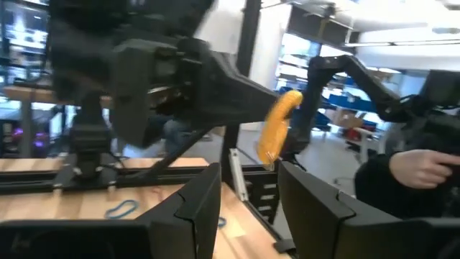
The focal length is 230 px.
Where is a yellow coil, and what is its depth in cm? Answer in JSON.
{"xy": [275, 129], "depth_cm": 17.0}
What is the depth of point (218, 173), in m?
0.09
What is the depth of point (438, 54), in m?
3.96
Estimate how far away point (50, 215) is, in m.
0.44
